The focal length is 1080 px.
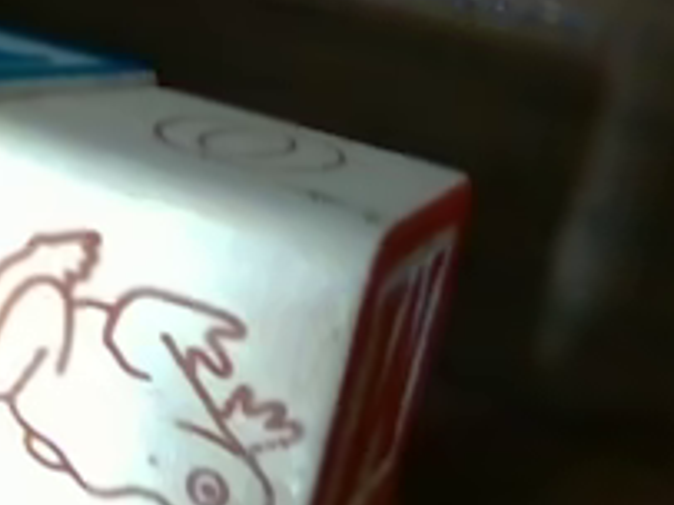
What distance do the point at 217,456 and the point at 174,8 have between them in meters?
0.049

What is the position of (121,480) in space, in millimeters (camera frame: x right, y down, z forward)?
(-14, 15, 70)

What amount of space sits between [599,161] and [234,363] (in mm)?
39

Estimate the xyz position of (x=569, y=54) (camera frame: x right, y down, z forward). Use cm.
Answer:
(1.9, -1.6, 9.0)

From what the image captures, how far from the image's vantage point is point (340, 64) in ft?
0.315

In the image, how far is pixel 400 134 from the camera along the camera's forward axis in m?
0.095

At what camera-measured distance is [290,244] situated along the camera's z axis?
65 millimetres

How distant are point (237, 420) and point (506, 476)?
3.8 cm

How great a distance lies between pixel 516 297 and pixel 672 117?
2.0 cm

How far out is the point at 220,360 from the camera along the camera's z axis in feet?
0.218

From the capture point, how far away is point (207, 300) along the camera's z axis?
0.218 ft

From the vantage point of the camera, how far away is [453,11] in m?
0.092

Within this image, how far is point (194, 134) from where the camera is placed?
0.079 meters

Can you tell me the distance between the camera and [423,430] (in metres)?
0.099

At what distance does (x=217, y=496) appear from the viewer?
2.68 inches

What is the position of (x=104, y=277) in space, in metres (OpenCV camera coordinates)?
(-0.015, 0.002, 0.068)

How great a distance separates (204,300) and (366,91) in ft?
0.116

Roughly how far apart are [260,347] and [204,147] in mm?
17
